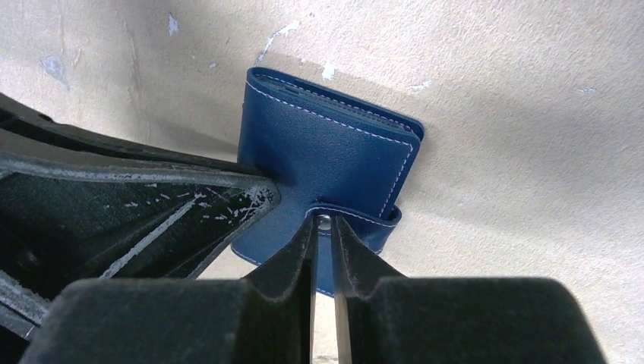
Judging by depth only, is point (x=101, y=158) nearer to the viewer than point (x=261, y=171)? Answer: yes
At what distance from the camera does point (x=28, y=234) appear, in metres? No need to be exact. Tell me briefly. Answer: The picture puts point (x=28, y=234) at a depth of 0.09 m.
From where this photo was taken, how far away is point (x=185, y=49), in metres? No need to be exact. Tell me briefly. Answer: Point (x=185, y=49) is at a depth of 0.14 m.
